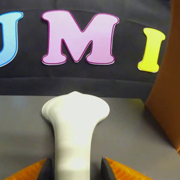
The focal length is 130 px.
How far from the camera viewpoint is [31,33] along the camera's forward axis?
0.509 metres

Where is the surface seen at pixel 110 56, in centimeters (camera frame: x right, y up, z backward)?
(10.0, 18.8, -63.7)

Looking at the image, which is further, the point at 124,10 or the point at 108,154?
the point at 124,10

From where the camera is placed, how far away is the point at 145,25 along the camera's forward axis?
601 mm

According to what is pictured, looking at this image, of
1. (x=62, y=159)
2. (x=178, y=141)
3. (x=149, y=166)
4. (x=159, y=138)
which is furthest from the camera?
(x=159, y=138)

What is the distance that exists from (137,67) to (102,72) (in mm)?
208

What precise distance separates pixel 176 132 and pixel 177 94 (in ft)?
0.230

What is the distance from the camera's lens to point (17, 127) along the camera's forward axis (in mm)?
190

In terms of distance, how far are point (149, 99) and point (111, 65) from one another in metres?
0.428

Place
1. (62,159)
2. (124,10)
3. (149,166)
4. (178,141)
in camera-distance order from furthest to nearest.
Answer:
(124,10) > (178,141) > (149,166) > (62,159)

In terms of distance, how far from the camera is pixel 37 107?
243 millimetres

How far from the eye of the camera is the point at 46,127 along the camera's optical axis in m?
0.197

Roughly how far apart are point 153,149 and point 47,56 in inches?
22.32

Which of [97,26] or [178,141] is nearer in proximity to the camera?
[178,141]

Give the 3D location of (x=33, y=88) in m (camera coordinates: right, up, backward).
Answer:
(-0.277, 0.015, -0.628)

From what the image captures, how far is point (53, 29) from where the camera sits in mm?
520

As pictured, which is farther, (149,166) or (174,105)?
(174,105)

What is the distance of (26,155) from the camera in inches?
5.67

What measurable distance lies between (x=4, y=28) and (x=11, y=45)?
10.8 centimetres

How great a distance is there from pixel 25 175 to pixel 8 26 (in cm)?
64.1

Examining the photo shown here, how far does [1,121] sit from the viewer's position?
0.197 metres

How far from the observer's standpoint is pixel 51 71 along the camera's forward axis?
0.611 metres

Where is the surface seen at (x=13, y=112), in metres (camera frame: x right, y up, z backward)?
(-0.146, -0.046, -0.222)
